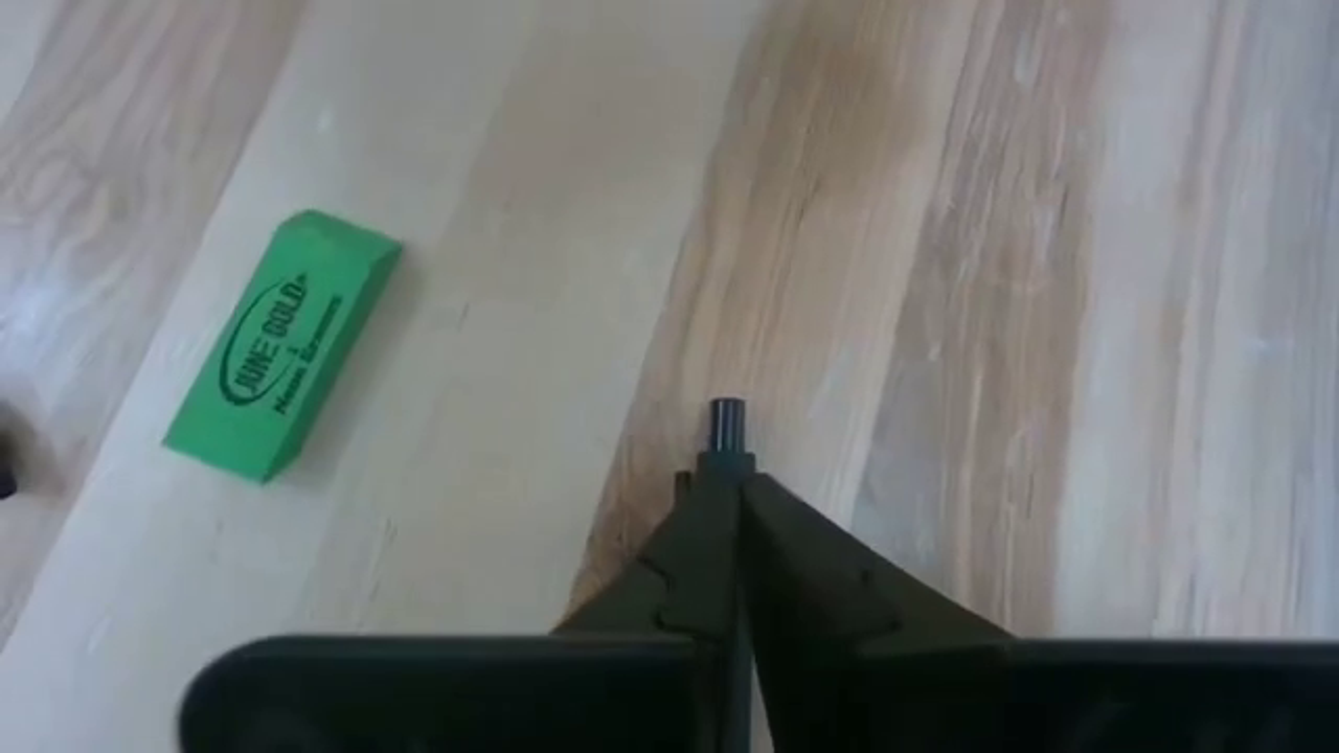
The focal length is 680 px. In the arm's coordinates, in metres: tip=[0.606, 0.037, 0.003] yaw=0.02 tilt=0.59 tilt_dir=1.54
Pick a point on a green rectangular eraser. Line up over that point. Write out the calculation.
Green rectangular eraser: pixel (283, 339)
Where the gripper would land: (729, 500)
Offset right in the image ≈ -0.078 m
Offset up in the image ≈ 0.028 m
Image right, in the arm's axes = (cos(yaw), sin(yaw)) = (cos(0.02), sin(0.02)) = (1.000, 0.020)
Image up, in the arm's axes = (-sin(yaw), cos(yaw)) = (-0.020, 1.000)
Move = offset right * image right + offset up * image up = -0.078 * (1.000, 0.020) + 0.028 * (-0.020, 1.000) = (-0.079, 0.026) m
Target = tip + move = (0.606, 0.037) + (-0.079, 0.026) = (0.527, 0.063) m
Length of the move = sqrt((-0.079)^2 + 0.026^2) = 0.083 m
Lined up to begin with (within 0.02 m)? 0.083 >= 0.02, so no
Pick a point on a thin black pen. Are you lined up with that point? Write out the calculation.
Thin black pen: pixel (727, 425)
Where the gripper would land: (729, 500)
Offset right in the image ≈ -0.001 m
Offset up in the image ≈ 0.013 m
Image right, in the arm's axes = (cos(yaw), sin(yaw)) = (cos(0.02), sin(0.02)) = (1.000, 0.020)
Image up, in the arm's axes = (-sin(yaw), cos(yaw)) = (-0.020, 1.000)
Move = offset right * image right + offset up * image up = -0.001 * (1.000, 0.020) + 0.013 * (-0.020, 1.000) = (-0.001, 0.013) m
Target = tip + move = (0.606, 0.037) + (-0.001, 0.013) = (0.605, 0.050) m
Length of the move = sqrt((-0.001)^2 + 0.013^2) = 0.013 m
Lined up (within 0.02 m)? 0.013 < 0.02, so yes
